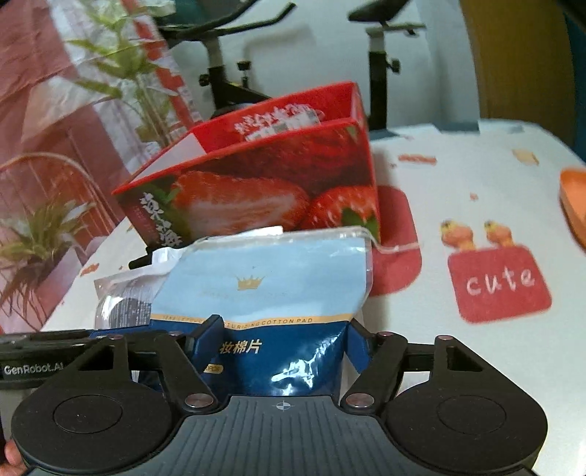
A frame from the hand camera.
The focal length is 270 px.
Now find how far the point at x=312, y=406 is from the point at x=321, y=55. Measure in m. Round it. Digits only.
1.23
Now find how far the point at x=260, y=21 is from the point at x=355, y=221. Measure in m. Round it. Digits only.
1.09
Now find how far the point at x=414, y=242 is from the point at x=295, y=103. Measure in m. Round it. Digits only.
0.27
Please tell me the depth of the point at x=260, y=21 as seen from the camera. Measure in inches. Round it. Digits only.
32
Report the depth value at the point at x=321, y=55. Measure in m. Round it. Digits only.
0.91
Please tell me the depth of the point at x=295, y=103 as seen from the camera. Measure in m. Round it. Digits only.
0.37
